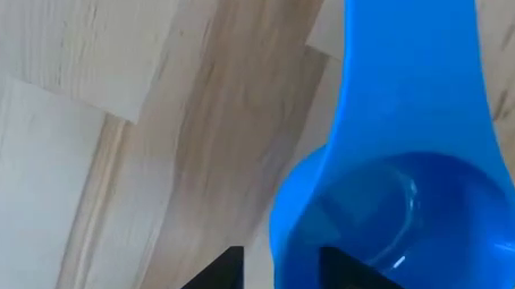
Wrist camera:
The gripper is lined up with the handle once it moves 1.1 inches to the right and 2.2 inches up.
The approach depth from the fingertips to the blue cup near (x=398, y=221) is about 1.3 inches.
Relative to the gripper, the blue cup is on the right.
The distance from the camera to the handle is 3.5 inches.
